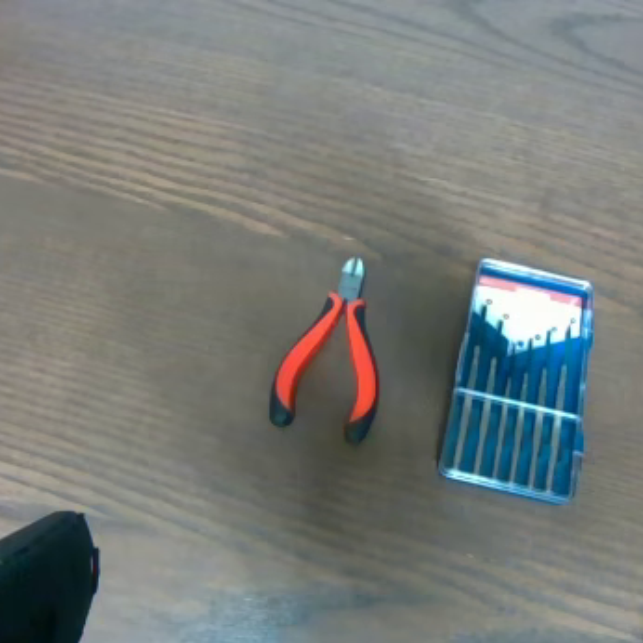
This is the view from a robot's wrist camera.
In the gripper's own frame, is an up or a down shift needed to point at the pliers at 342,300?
Down.
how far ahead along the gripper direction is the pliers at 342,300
Approx. 9.9in.
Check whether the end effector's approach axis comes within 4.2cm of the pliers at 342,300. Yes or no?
No
